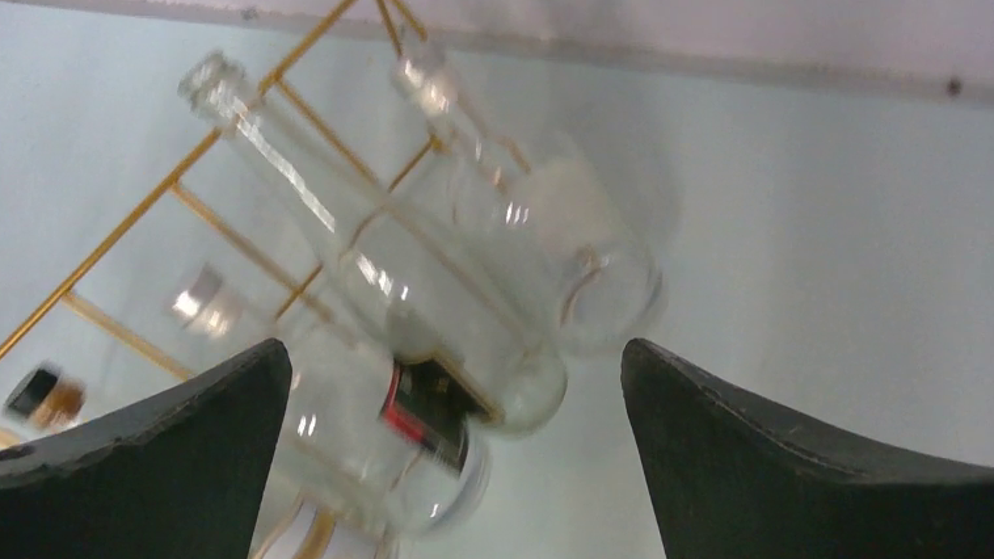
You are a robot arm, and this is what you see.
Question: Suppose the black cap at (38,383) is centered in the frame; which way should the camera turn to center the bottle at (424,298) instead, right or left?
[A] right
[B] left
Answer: A

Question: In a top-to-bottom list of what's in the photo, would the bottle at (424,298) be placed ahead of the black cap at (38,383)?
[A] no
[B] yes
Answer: B

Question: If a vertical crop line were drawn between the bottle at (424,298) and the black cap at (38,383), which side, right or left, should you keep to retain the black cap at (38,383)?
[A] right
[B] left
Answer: B

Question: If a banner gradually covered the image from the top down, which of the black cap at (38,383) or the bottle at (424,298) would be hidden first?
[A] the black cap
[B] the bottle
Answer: B

